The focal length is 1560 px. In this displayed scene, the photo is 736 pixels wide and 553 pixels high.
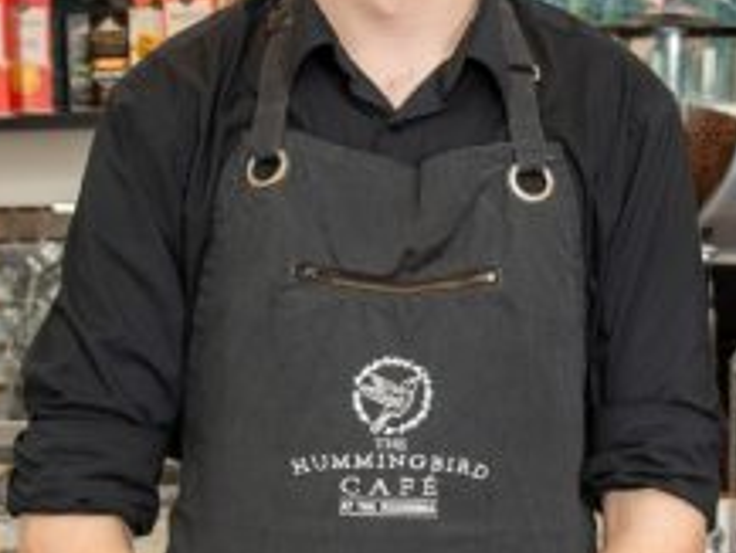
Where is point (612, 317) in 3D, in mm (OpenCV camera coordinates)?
(235, 39, 1487)

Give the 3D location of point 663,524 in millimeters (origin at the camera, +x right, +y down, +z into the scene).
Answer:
(276, 231, 1456)

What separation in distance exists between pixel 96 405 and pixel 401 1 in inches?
18.7

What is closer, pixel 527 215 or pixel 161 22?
pixel 527 215

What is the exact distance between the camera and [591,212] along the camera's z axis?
1489 mm

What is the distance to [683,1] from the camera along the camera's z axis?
327 centimetres

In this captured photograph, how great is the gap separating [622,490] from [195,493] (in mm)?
404

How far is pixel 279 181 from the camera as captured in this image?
1.46 meters

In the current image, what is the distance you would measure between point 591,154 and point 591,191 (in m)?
0.04

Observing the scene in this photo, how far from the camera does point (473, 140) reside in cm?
151

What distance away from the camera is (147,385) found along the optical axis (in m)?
1.47

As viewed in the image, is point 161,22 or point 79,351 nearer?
point 79,351

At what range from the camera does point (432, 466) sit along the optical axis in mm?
1427

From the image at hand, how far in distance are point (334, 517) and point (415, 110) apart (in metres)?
0.39

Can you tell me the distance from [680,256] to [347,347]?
0.34 metres

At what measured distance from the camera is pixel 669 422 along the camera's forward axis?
1459 mm

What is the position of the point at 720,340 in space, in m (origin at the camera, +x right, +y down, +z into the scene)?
(0.65, 0.12, 2.85)

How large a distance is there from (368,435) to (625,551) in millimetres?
267

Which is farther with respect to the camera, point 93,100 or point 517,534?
point 93,100

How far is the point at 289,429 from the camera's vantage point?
56.3 inches

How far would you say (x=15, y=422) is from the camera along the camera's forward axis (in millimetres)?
2333
